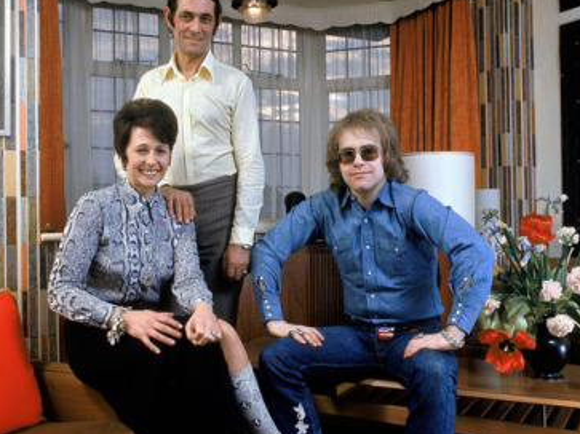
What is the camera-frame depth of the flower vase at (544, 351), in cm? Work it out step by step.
Edges: (545, 323), (545, 380)
Actual span across the line of sight ≈ 17.4 cm
Apparent span = 380 - 323 = 57 px
Focal length ≈ 700 px
Depth = focal length · actual span / apparent span = 700 · 17.4 / 57 = 213.7 cm
